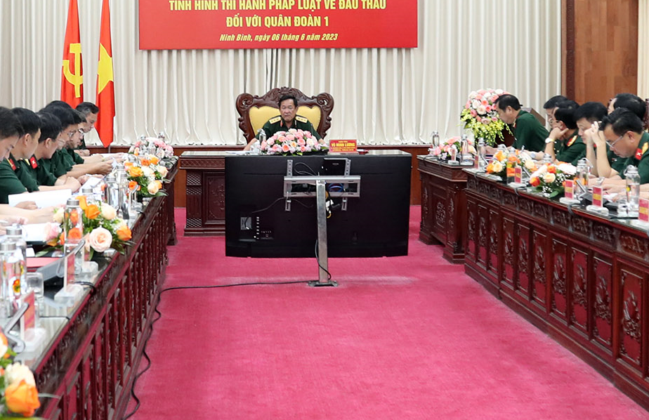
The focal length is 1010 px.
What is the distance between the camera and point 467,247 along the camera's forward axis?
6.99m

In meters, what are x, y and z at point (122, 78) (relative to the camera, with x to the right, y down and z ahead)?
(-2.09, -1.36, 10.27)

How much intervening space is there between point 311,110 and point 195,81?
1784 millimetres

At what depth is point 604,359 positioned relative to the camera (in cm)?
440

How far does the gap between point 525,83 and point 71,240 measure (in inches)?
327

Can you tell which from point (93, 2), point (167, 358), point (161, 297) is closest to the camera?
point (167, 358)

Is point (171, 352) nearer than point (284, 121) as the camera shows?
Yes

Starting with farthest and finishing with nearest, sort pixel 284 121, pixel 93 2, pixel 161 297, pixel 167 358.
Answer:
pixel 93 2 > pixel 284 121 > pixel 161 297 > pixel 167 358

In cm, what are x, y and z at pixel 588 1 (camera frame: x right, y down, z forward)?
(261, -208, 1017)

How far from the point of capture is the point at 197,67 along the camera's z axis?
10383 mm

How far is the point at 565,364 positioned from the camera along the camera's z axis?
15.3 feet

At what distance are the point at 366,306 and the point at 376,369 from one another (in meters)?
1.37

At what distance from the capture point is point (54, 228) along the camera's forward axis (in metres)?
3.11

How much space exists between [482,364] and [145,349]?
5.13ft

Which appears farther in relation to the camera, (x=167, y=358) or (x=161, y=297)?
(x=161, y=297)

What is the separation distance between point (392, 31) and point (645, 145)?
17.2 ft

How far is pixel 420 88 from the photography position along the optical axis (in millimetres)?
10599

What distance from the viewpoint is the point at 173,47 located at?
10232mm

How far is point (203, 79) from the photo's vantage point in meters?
10.4

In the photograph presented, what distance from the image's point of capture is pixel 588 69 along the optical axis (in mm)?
10264

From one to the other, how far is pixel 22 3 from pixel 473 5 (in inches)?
184

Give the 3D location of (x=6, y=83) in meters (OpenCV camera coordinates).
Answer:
(-3.25, -1.29, 10.09)

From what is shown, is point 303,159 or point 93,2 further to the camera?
point 93,2
